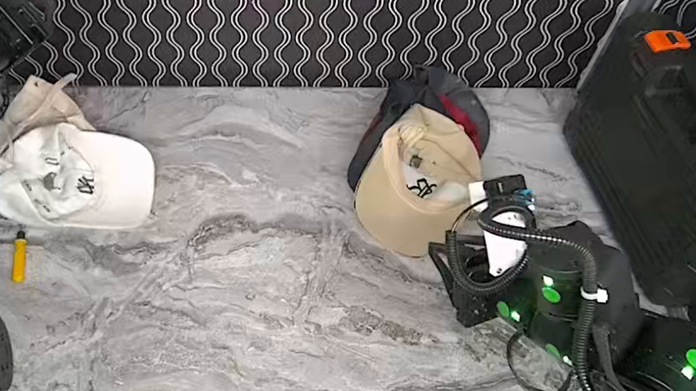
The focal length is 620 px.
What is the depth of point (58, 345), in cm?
91.2
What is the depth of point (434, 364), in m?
0.89
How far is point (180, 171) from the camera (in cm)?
110.6
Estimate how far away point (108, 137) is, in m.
1.05
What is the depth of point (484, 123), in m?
1.13
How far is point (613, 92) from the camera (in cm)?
98.2
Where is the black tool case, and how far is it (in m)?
(653, 131), 0.891 m
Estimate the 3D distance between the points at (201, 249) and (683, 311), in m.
0.77
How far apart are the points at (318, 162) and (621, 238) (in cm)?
50.0
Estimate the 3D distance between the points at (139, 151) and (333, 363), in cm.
46.4
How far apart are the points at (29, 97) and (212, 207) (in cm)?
39.7
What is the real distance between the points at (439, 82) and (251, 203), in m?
0.43
